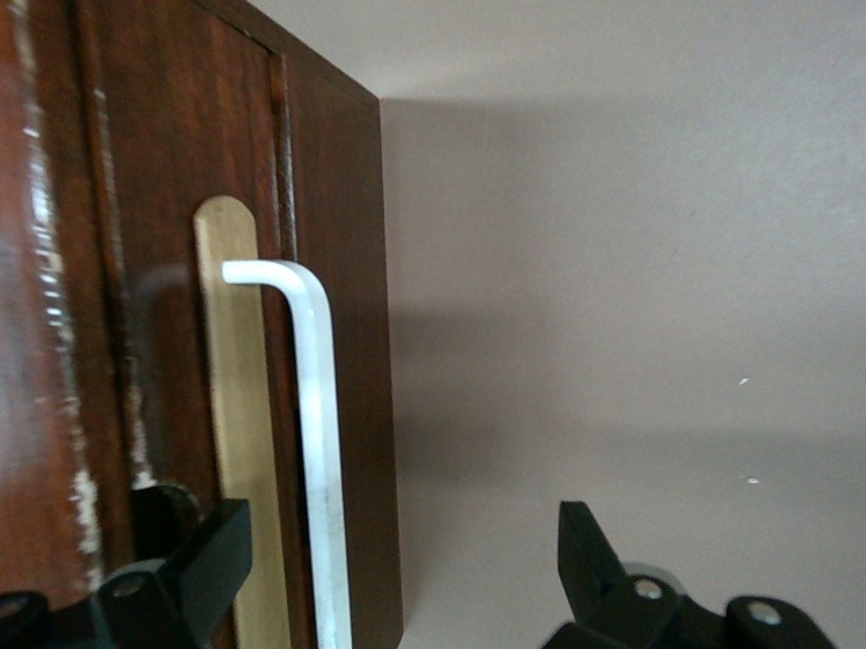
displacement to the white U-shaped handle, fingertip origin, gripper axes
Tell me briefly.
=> Should be 2.9 centimetres left, 7.3 centimetres up and 0.1 centimetres back.
